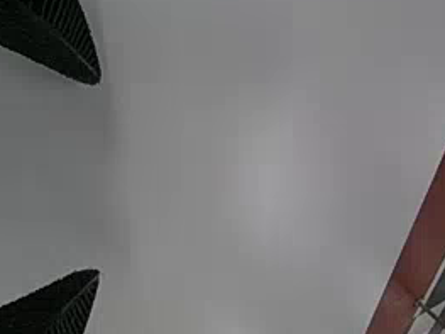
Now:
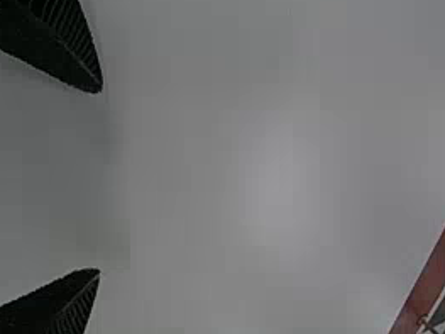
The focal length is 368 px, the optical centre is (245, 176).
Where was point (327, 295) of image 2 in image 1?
[301, 277]
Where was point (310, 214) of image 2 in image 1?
[270, 191]
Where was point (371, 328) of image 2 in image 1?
[353, 309]
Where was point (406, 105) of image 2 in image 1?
[365, 70]
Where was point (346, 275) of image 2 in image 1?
[319, 255]
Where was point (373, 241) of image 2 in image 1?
[344, 218]
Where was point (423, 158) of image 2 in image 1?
[391, 128]
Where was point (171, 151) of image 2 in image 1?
[98, 123]
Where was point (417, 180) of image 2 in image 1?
[386, 152]
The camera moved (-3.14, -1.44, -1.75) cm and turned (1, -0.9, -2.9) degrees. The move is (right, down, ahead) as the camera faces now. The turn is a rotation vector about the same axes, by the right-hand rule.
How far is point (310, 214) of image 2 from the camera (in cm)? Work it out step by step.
Same point in image 1: (270, 191)
Lens distortion: small
Corrected for the turn = (270, 191) rotated by (-1, 0.9, 2.9) degrees = (275, 199)
Disparity in x = 275 - 310 = -35 px
Pixels from centre = 275 - 245 = 30 px
Depth = (focal length * move right - pixels from centre * move ahead) / disparity = (368 * (-3.14) - 30 * (-1.75)) / (-35) = (-1155.52 - (-52.5)) / (-35) = -1103.02 / (-35) = 31.5 cm
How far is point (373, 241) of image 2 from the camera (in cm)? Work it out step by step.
Same point in image 1: (344, 218)
Lens distortion: small
Corrected for the turn = (344, 218) rotated by (-1, 0.9, 2.9) degrees = (348, 230)
Disparity in x = 348 - 373 = -25 px
Pixels from centre = 348 - 245 = 103 px
Depth = (focal length * move right - pixels from centre * move ahead) / disparity = (368 * (-3.14) - 103 * (-1.75)) / (-25) = (-1155.52 - (-180.25)) / (-25) = -975.27 / (-25) = 39.0 cm
